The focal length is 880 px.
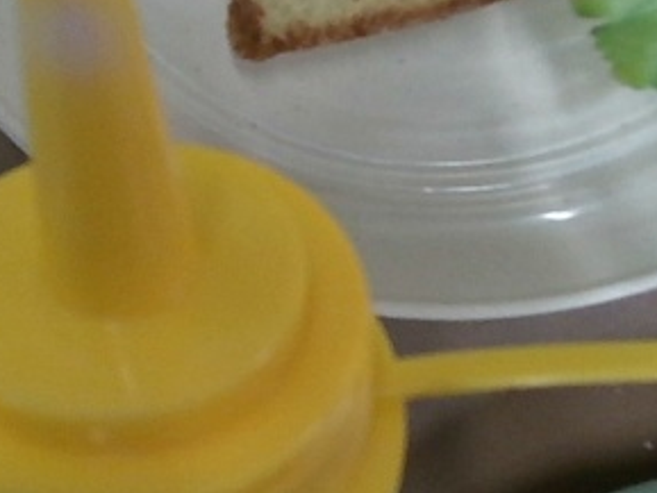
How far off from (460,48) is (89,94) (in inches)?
3.15

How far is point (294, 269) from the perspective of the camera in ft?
0.31

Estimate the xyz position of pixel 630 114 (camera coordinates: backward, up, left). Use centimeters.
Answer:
(-16.7, 2.4, -5.5)

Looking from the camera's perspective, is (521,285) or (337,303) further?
(521,285)

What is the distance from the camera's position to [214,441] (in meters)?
0.08

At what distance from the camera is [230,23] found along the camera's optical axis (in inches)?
5.86

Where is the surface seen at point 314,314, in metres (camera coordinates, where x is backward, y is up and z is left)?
(-0.094, -0.007, 0.002)

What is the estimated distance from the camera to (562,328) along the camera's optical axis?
19.5 centimetres

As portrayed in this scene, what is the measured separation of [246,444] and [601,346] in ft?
0.43

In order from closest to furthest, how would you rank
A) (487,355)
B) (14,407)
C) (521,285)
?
(14,407) < (521,285) < (487,355)

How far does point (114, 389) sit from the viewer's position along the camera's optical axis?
82mm

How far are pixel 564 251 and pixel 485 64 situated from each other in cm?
3.7

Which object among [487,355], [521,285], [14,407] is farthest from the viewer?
[487,355]

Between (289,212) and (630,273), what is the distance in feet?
0.27

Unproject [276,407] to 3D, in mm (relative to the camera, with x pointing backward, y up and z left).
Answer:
(-86, -16, 5)

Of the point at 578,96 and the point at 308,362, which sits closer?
the point at 308,362

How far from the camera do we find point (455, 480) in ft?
0.69

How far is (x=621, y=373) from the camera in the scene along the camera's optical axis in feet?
0.64

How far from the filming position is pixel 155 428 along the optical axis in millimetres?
81

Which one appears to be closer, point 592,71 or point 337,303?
point 337,303

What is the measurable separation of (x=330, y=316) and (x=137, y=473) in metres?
0.03

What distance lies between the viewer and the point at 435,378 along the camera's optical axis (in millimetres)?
189

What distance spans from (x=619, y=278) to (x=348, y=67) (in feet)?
0.20
